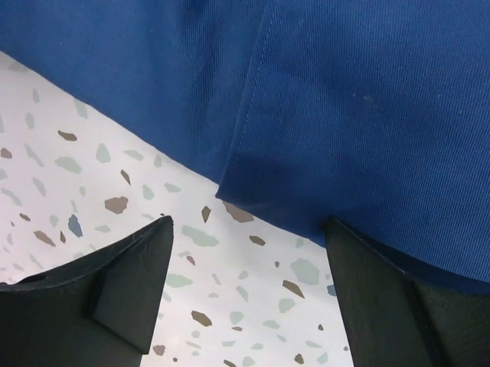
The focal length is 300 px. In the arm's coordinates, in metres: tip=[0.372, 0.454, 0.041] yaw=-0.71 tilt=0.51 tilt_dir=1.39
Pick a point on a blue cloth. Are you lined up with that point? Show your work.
Blue cloth: pixel (322, 108)
Going straight down, the gripper lands at: (256, 210)
Error right in the image: about 0.030 m
Error up in the image: about 0.055 m
Image right, in the arm's axes = (cos(yaw), sin(yaw)) = (cos(-0.71), sin(-0.71)) = (0.758, -0.652)
Image up, in the arm's axes = (-sin(yaw), cos(yaw)) = (0.652, 0.758)
Move = error right * image right + error up * image up = 0.030 * (0.758, -0.652) + 0.055 * (0.652, 0.758) = (0.059, 0.022) m
Target = tip + move = (0.372, 0.454) + (0.059, 0.022) = (0.431, 0.476) m
Distance to move = sqrt(0.059^2 + 0.022^2) = 0.063 m
Lined up (within 0.02 m)? 0.063 >= 0.02, so no
